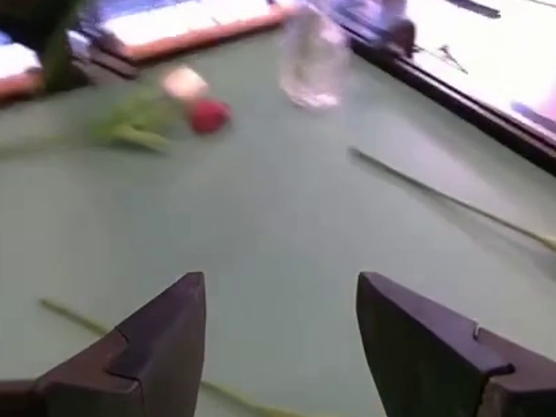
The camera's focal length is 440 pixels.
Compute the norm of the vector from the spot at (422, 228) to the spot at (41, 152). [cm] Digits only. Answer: 39.1
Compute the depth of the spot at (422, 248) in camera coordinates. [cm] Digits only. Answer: 32.7
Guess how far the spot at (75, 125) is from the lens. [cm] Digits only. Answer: 48.4
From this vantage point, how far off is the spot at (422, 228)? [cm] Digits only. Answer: 34.2
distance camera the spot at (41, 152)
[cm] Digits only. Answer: 45.7
